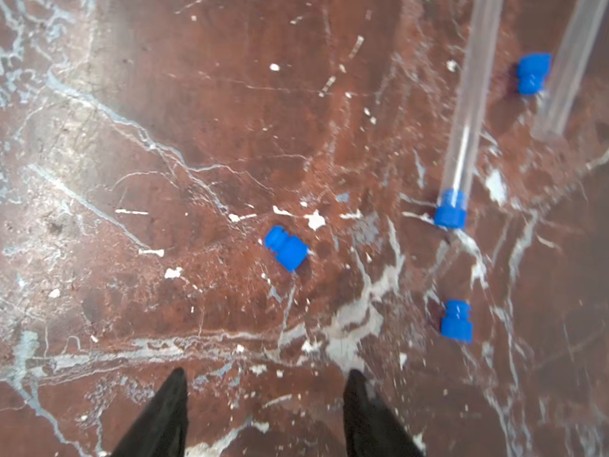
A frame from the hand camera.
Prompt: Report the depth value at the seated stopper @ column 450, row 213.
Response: 7.1 inches

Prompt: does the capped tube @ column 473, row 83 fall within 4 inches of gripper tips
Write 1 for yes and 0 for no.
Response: 0

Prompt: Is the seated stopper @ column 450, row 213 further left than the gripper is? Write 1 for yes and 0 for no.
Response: 0

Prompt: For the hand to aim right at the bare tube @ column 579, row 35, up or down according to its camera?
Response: up

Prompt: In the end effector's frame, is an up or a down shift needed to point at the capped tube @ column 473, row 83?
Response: up

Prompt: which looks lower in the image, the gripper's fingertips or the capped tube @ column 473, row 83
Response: the gripper's fingertips

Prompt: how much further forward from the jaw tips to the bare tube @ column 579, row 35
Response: 7.1 inches

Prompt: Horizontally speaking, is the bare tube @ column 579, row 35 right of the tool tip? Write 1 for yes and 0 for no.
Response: 1

